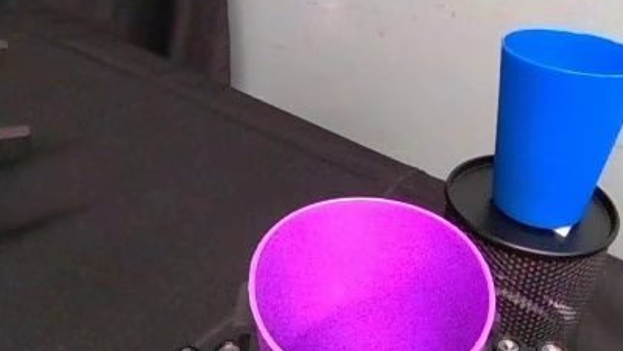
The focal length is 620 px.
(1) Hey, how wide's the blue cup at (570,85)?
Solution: About 4.9 centimeters across.
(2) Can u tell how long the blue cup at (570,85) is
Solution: Best guess, 9.5 centimeters.
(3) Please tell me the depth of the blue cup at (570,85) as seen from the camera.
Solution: Estimated at 24.7 centimeters.
